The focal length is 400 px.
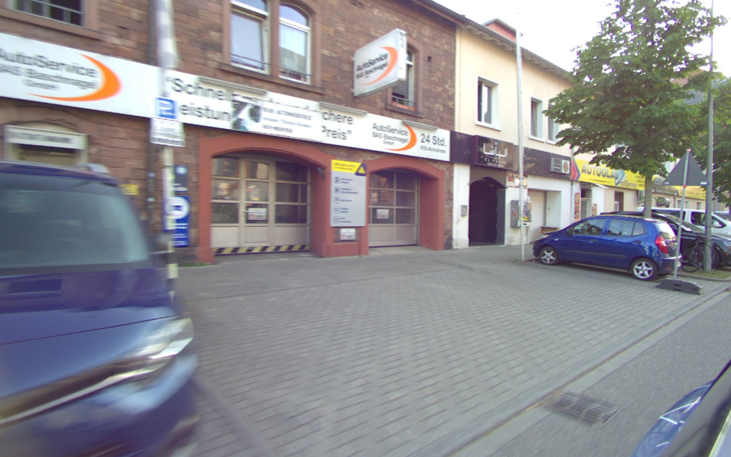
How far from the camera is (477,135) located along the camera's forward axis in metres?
14.2

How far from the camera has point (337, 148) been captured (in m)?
10.8

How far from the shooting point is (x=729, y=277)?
414 inches

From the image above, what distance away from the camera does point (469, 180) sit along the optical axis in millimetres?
14422

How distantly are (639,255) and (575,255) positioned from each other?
1.46 m

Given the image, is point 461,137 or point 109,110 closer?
point 109,110

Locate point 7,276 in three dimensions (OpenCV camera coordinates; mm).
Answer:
(-1598, 207, 1729)

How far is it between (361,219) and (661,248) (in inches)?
293

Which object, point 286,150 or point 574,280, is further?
point 286,150

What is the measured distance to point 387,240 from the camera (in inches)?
529

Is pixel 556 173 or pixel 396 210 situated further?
pixel 556 173

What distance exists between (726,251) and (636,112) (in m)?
5.18

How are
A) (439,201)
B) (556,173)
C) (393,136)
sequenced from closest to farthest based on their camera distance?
(393,136)
(439,201)
(556,173)

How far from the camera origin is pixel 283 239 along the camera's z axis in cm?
1107

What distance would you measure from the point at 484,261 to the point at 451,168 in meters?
3.98

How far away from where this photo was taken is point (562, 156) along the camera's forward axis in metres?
18.1

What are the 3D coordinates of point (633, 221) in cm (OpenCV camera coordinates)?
(677, -18, 1024)

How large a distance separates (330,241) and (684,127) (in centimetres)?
1215

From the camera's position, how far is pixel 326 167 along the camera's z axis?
34.9 ft

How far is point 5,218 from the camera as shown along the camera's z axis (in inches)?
140

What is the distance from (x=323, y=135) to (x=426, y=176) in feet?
16.1

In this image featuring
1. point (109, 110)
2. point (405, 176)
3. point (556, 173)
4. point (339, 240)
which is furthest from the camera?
point (556, 173)

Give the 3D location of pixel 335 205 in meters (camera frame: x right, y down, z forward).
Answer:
(-0.82, -0.60, 10.80)
